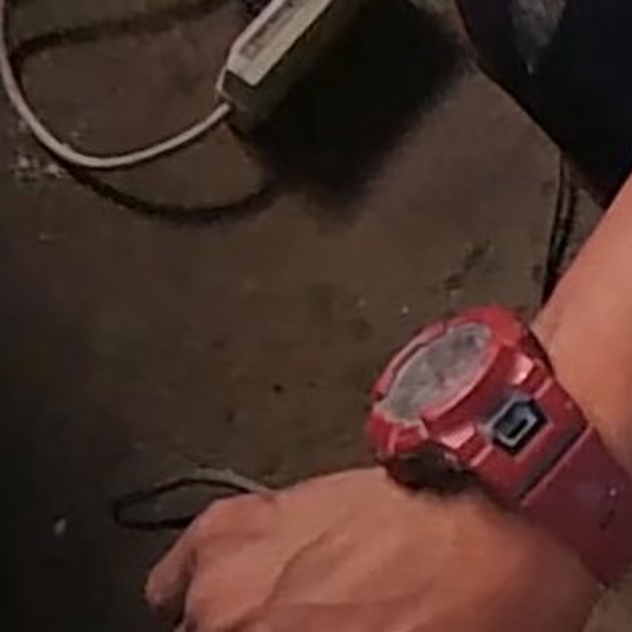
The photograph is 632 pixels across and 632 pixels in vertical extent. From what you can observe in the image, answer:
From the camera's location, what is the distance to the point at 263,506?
1.094 feet

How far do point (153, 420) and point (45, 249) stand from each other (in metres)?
0.132

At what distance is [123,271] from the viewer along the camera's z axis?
74.1cm

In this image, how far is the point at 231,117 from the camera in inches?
30.31

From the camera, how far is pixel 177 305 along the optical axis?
0.730m

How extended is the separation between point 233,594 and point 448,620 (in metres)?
0.059

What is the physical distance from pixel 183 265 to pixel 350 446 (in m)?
0.153

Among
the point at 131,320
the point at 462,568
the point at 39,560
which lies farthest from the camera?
the point at 131,320

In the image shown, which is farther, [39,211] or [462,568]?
[39,211]

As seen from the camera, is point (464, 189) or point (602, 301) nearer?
point (602, 301)

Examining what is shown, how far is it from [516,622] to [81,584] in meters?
0.401

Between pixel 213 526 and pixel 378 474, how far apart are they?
4.9 centimetres

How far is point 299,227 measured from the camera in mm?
753

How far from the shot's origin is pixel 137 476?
0.685 m

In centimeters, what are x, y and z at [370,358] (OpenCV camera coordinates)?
(3.2, 2.5, 71.5)

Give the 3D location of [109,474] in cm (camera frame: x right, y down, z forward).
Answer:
(-11.7, 9.0, 68.3)

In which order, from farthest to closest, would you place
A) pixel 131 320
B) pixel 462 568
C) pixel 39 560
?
pixel 131 320 → pixel 39 560 → pixel 462 568

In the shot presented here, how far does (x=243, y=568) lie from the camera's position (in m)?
0.324

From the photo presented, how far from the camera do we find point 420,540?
1.013ft

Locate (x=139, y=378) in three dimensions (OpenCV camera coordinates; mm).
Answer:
(-103, 37, 711)

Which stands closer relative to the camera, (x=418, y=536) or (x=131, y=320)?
(x=418, y=536)

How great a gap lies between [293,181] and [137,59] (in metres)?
0.135

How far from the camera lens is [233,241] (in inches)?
29.36
